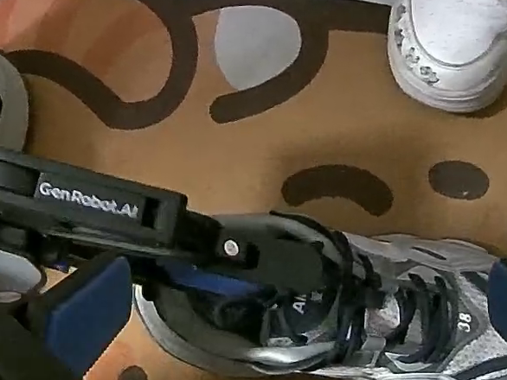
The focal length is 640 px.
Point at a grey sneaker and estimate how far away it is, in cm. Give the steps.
Location: (406, 328)
Edges: (329, 376), (351, 234)
Size in pixels = sqrt((351 - 329)**2 + (376 - 234)**2) = 144 px
Actual size ~ 7.8 cm
Depth = focal length * actual size / size in pixels = 640 * 7.8 / 144 = 34.7 cm
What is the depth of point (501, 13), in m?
0.437
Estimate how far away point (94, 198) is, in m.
0.205
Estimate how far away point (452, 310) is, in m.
0.336
